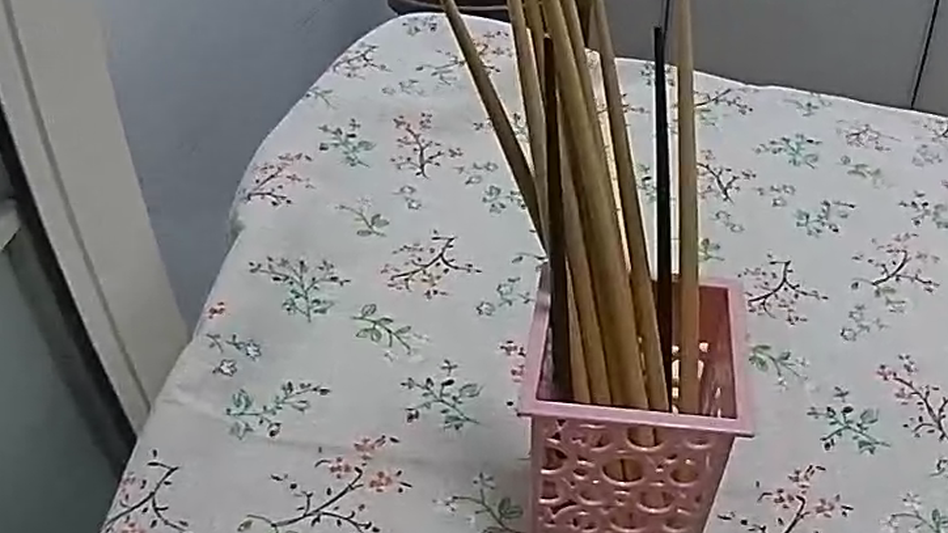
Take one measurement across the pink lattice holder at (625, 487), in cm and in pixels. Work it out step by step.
Physical size ≈ 7.3 cm
Edges: (531, 430), (751, 424)
Apparent size = √((751 - 531)² + (430 - 424)²) = 220 px
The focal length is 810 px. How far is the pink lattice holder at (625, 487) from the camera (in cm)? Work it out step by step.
Distance from the camera = focal length · physical size / apparent size = 810 · 7.3 / 220 = 26.9 cm
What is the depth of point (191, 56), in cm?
61.8
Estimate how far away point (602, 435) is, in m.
0.269
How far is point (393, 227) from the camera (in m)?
0.483
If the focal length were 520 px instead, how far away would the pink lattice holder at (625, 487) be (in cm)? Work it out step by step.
Distance from the camera = focal length · physical size / apparent size = 520 · 7.3 / 220 = 17.3 cm
